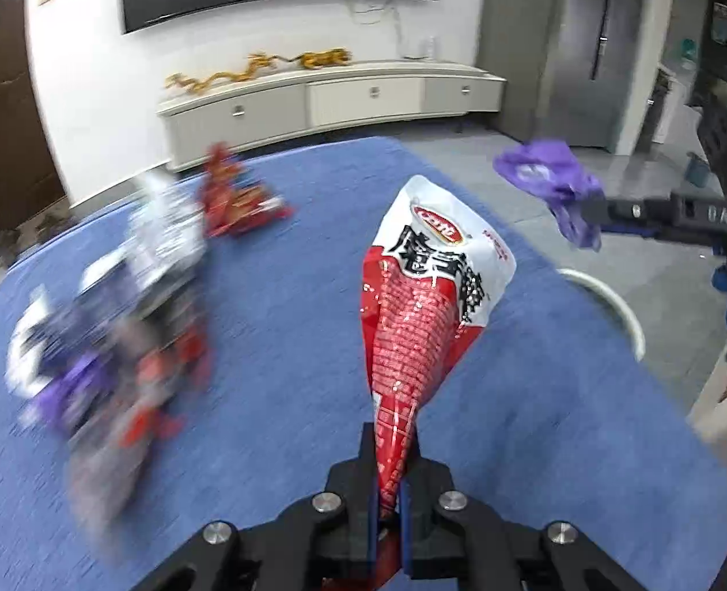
Looking through the camera, the spot at pixel (347, 199) is about 14.5 in away.
Measured from the camera, the spot at pixel (447, 455) is 7.0 in away.
Between the spot at pixel (209, 423) and the spot at pixel (220, 511), the one more in the foreground is the spot at pixel (220, 511).
Of the spot at pixel (317, 382) and the spot at pixel (173, 532), the more distant from the viewpoint is the spot at pixel (317, 382).
